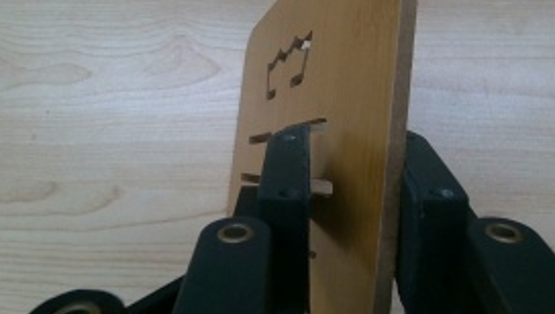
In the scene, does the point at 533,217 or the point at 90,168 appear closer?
the point at 533,217

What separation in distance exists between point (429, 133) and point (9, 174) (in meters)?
0.208

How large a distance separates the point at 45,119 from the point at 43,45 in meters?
0.038

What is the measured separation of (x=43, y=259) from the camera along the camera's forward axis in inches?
8.92

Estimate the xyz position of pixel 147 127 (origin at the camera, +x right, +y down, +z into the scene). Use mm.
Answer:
(-63, -15, 221)

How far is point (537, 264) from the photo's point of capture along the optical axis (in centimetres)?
6.3

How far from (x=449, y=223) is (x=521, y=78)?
0.151m

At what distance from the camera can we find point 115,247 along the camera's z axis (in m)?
0.220

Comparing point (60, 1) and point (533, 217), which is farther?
point (60, 1)

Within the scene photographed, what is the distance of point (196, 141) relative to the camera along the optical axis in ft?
0.707

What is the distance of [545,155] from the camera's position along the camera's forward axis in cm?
18.7

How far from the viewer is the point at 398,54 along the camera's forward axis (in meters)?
0.074

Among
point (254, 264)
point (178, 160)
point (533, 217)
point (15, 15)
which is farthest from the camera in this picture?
point (15, 15)

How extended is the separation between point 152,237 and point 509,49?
0.614 ft

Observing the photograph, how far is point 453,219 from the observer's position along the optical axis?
71mm

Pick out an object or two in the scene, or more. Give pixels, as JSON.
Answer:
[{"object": "board", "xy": [339, 145]}]

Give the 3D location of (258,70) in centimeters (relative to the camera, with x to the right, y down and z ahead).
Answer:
(-0.8, -3.8, 19.1)

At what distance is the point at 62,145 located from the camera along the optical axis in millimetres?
228
